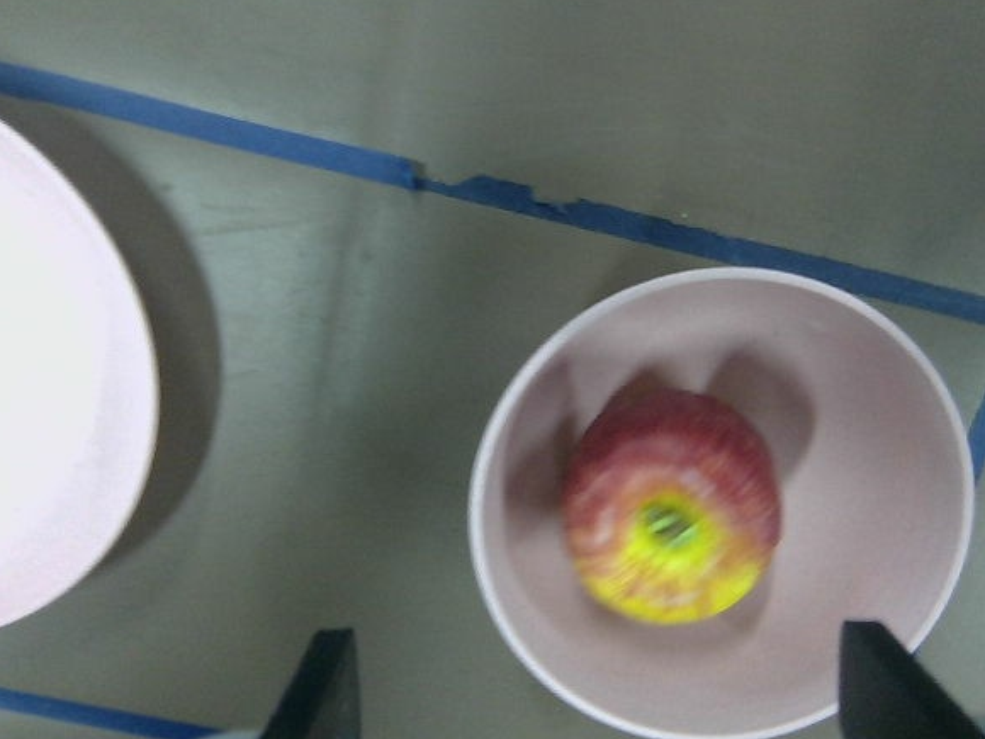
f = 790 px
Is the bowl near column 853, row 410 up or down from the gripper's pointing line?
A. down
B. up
B. up

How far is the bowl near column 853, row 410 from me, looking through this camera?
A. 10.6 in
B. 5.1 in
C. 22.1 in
A. 10.6 in

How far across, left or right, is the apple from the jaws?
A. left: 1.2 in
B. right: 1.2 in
B. right: 1.2 in

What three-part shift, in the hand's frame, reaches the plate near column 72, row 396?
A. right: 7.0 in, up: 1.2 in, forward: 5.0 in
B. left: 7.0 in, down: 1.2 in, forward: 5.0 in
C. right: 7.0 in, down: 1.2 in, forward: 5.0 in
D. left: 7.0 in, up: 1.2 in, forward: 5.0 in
D. left: 7.0 in, up: 1.2 in, forward: 5.0 in

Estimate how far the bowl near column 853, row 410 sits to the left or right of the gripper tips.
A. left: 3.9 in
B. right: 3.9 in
B. right: 3.9 in

